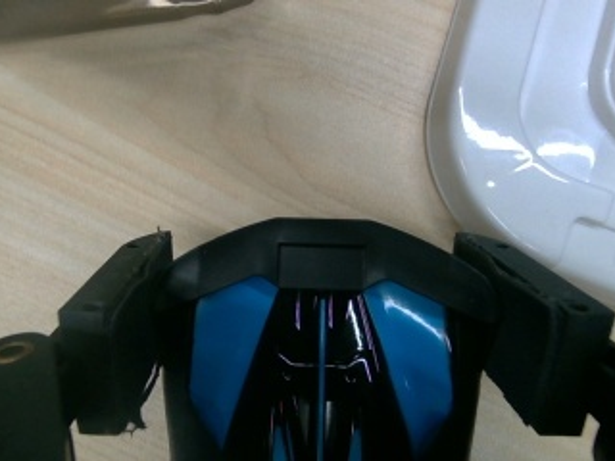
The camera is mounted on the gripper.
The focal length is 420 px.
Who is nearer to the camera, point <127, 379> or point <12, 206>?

point <127, 379>

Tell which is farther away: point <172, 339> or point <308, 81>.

point <308, 81>

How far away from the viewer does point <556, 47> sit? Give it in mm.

113 millimetres

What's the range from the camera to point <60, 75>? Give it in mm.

118 millimetres

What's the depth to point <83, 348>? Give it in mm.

63 millimetres

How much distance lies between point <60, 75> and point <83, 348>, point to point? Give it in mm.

92 millimetres

